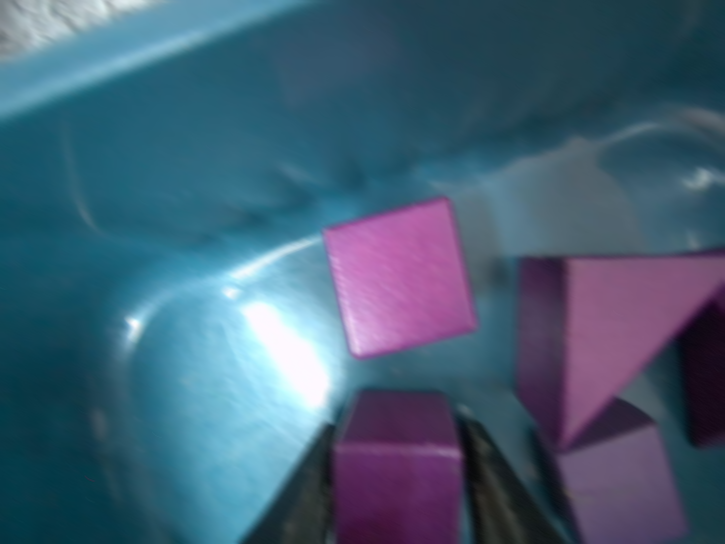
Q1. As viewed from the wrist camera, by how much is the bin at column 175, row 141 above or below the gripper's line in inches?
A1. up: 3.2

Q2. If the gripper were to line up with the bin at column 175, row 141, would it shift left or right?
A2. left

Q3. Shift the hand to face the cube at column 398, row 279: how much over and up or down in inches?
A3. left: 0.1, up: 2.2

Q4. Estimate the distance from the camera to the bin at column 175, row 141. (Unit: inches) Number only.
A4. 2.1

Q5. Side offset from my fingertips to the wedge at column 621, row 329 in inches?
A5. right: 1.8

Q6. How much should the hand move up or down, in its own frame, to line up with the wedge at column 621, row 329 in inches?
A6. up: 1.9

